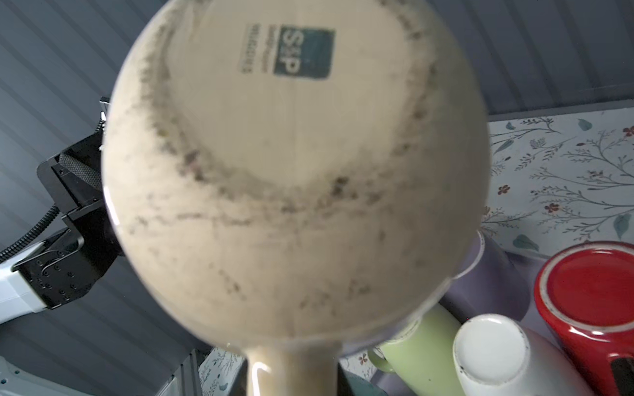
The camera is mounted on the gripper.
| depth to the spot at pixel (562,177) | 441 mm. |
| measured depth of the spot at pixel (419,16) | 63 mm. |
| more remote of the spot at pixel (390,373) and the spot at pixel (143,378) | The spot at pixel (143,378). |
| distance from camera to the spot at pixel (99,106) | 644 mm. |
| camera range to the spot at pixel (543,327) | 336 mm. |
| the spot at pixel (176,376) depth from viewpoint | 758 mm. |
